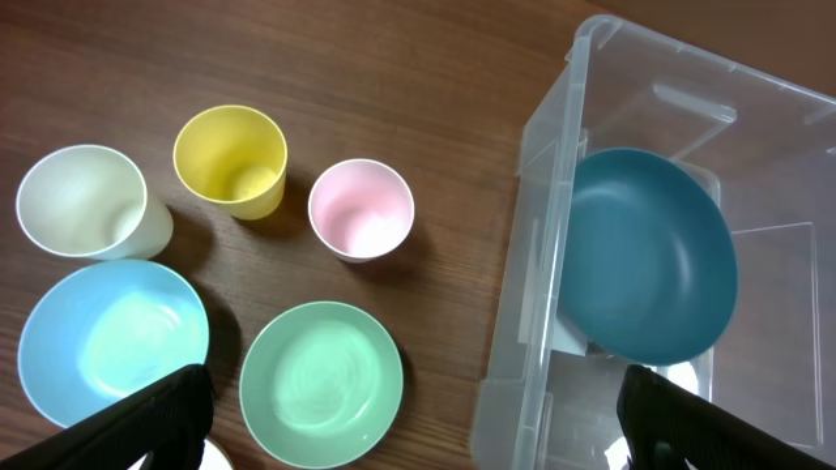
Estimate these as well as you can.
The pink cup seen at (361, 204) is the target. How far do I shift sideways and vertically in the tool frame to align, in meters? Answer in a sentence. In the gripper's own frame, pointing the fingers straight at the pink cup seen at (361, 204) calls for a shift of 0.052m to the left and 0.070m down.
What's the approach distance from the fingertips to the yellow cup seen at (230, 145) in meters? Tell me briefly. Around 0.272m forward.
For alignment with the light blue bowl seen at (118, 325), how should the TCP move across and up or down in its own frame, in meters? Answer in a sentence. The gripper should go 0.239m to the left and 0.138m down.
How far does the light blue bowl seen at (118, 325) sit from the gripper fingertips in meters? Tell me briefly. 0.339m from the fingertips.
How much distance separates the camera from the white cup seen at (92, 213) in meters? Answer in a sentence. Its depth is about 0.327m.
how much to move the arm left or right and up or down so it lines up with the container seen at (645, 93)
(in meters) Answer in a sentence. Shift it 0.206m to the right and 0.020m up.
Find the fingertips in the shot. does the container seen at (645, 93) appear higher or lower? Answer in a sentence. The container seen at (645, 93) is higher in the shot.
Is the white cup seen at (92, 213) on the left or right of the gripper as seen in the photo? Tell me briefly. Left, as far as I can tell.
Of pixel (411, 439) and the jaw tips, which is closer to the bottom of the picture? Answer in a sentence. Pixel (411, 439) is closer to the bottom edge than the jaw tips.
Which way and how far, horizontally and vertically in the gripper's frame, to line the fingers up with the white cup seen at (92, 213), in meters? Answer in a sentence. In the gripper's frame, pointing the fingers straight at the white cup seen at (92, 213) calls for a shift of 0.255m to the left and 0.056m down.
